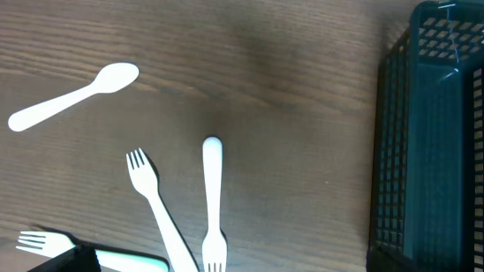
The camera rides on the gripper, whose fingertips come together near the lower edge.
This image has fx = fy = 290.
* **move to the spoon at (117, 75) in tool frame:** 132 mm to the left, then 12 mm up, then 278 mm forward.
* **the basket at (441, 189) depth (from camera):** 326 mm.
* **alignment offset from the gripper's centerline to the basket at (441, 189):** 244 mm to the right, then 102 mm down.
